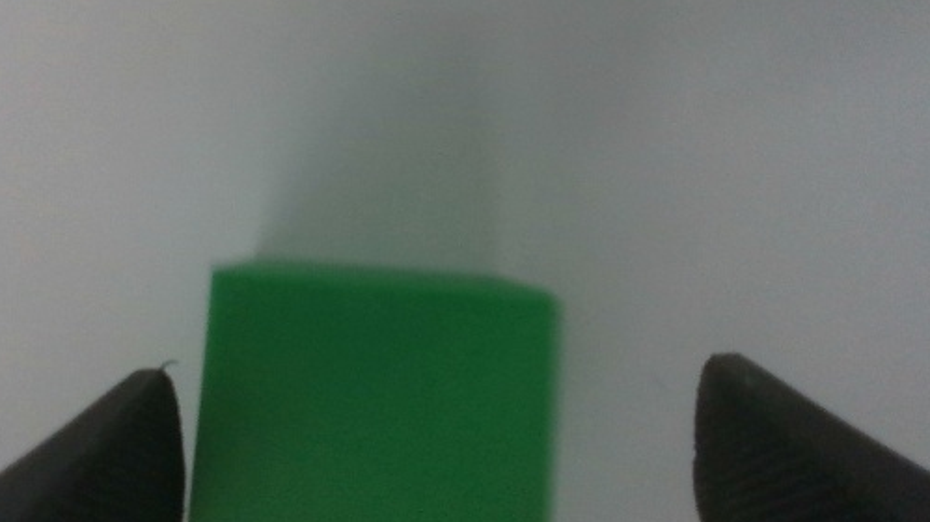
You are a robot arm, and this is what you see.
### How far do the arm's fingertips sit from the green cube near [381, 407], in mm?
17 millimeters.

